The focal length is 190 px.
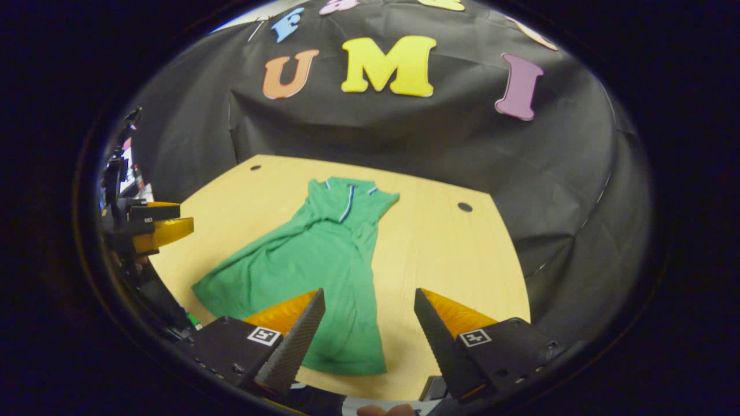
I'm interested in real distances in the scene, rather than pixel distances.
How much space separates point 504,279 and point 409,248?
0.23m

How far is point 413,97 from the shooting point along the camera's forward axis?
47.2cm

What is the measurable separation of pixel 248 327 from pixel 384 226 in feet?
1.27

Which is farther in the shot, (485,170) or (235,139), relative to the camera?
(235,139)

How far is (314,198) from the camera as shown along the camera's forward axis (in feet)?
1.64

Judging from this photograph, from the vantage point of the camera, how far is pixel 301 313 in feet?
0.33

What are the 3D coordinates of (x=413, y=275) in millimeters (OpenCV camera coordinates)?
(84, 100, 323)

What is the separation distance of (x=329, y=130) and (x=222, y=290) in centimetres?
72.9

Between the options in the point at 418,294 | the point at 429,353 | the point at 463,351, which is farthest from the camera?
the point at 429,353

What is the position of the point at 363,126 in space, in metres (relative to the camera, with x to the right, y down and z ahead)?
(-0.010, -0.420, 0.622)

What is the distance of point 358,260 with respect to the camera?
34.7cm

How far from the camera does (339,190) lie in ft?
1.82

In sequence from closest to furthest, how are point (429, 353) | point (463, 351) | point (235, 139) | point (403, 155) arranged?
point (463, 351) < point (429, 353) < point (403, 155) < point (235, 139)

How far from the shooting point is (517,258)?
14.22 inches

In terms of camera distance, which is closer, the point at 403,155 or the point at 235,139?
the point at 403,155

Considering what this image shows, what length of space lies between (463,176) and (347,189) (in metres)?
0.43

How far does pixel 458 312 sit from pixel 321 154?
2.782ft

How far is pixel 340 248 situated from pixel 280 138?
781mm

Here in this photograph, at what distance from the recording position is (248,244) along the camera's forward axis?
342mm

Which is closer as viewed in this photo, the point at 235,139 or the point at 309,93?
the point at 309,93

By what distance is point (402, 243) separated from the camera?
39.2cm

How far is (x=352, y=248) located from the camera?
370mm

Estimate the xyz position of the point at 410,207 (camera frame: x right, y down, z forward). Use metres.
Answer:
(0.121, -0.058, 0.509)
